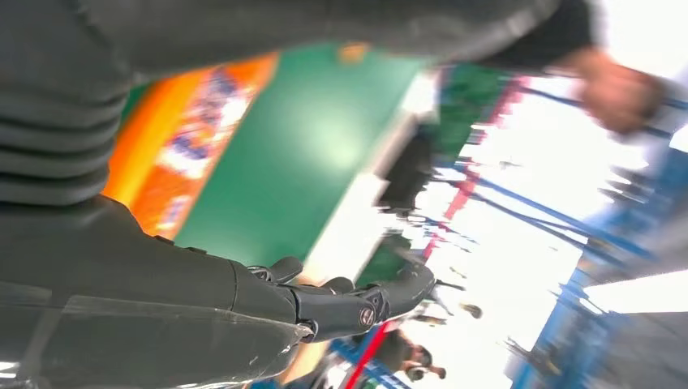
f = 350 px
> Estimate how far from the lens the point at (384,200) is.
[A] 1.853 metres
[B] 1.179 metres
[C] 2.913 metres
B
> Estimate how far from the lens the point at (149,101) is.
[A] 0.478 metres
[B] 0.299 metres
B
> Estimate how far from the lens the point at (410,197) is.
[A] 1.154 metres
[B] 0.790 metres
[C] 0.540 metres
A
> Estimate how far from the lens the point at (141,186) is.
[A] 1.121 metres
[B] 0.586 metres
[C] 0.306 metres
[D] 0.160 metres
C
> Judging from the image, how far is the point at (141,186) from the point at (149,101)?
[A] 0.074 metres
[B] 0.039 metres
A
